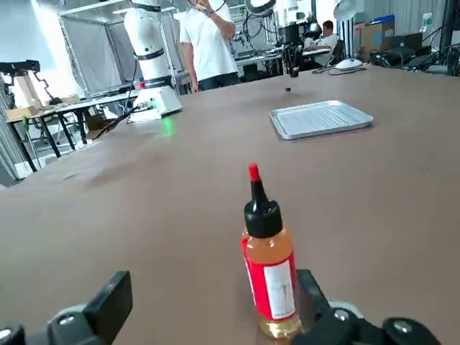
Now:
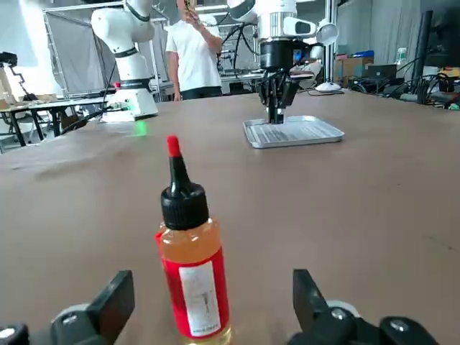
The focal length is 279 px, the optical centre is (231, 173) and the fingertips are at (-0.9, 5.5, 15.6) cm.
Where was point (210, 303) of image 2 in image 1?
[288, 293]
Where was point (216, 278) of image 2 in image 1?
[292, 274]
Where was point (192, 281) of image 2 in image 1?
[273, 277]
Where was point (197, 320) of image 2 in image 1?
[277, 306]
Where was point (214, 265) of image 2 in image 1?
[290, 264]
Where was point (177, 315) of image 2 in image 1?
[260, 303]
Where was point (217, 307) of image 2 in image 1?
[292, 295]
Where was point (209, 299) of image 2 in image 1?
[286, 290]
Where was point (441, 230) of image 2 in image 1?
out of view
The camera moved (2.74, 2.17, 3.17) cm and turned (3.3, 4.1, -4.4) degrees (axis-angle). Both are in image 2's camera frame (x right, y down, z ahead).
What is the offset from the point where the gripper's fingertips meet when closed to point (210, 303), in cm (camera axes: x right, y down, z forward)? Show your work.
Same point in image 1: (288, 293)
Lens distortion: small
With the camera's turn undone = (288, 293) rotated by (-3.3, -4.1, 4.4) degrees = (259, 314)
Parallax in x = 259 - 210 = 49 px
Pixels from centre = 259 - 231 = 28 px
Depth = (focal length × move right - pixels from centre × move ahead) / parallax = (279 × 2.74 - 28 × 3.17) / 49 = (764.46 - 88.76) / 49 = 675.7 / 49 = 13.8 cm
Right of the camera = (x - centre x) × depth / focal length = (210 - 231) × 13.8 / 279 = -1.0 cm
Down from the camera = (y - centre y) × depth / focal length = (303 - 173) × 13.8 / 279 = 6.4 cm
Offset = (right, down, depth) - fingertips = (-1.0, 6.4, 13.8) - (-0.9, 5.5, 15.6) = (-0.1, 0.9, -1.8) cm
Between the fingers? yes
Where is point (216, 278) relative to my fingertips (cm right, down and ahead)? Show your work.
Same point in image 1: (292, 274)
Lens distortion: small
With the camera's turn undone = (292, 274) rotated by (-3.3, -4.1, 4.4) degrees = (264, 295)
Parallax in x = 264 - 216 = 48 px
Pixels from centre = 264 - 231 = 33 px
Depth = (focal length × move right - pixels from centre × move ahead) / parallax = (279 × 2.74 - 33 × 3.17) / 48 = (764.46 - 104.61) / 48 = 659.85 / 48 = 13.7 cm
Right of the camera = (x - centre x) × depth / focal length = (216 - 231) × 13.7 / 279 = -0.7 cm
Down from the camera = (y - centre y) × depth / focal length = (278 - 173) × 13.7 / 279 = 5.2 cm
Offset = (right, down, depth) - fingertips = (-0.7, 5.2, 13.7) - (-0.9, 5.5, 15.6) = (0.2, -0.3, -1.9) cm
Between the fingers? yes
